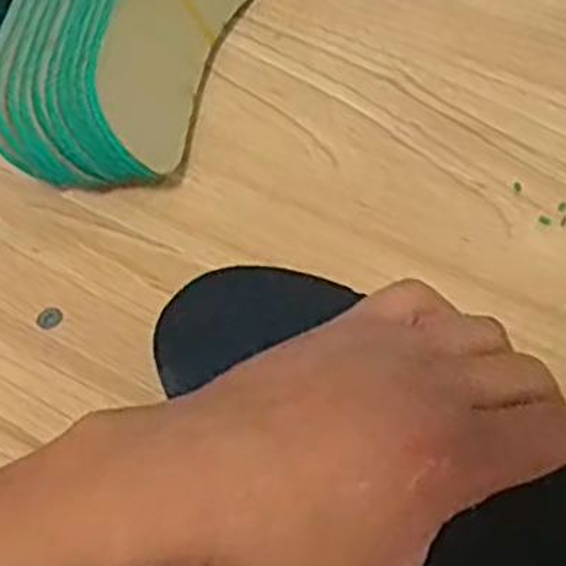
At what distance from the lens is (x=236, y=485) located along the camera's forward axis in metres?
0.227

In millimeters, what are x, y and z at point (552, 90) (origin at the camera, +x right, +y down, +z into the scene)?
(129, -92, 420)

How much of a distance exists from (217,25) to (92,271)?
0.497ft

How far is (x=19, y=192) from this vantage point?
0.405m

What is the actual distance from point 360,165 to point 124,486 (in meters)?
0.218

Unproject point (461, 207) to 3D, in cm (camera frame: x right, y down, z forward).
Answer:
(7.8, -3.3, 38.4)

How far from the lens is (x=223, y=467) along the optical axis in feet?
0.752

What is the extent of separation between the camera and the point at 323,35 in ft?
1.498

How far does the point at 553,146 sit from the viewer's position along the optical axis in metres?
0.401

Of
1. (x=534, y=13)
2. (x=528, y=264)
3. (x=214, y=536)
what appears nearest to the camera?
(x=214, y=536)

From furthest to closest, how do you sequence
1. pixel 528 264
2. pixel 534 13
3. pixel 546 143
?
pixel 534 13, pixel 546 143, pixel 528 264

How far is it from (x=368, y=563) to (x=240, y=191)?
21.3 centimetres

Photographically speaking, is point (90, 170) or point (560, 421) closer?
point (560, 421)

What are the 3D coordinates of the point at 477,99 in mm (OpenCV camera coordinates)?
(94, -88, 422)

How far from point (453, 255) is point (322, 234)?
5.7 centimetres

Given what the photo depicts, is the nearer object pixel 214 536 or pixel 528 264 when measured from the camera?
pixel 214 536

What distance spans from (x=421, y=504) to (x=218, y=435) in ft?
0.184

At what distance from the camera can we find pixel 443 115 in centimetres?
41.8

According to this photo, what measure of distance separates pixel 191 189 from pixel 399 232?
9.8cm

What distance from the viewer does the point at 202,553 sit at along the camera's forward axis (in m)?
0.227

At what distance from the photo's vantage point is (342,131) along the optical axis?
0.415m

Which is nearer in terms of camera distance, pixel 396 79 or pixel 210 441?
pixel 210 441

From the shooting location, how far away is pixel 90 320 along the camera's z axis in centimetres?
36.6
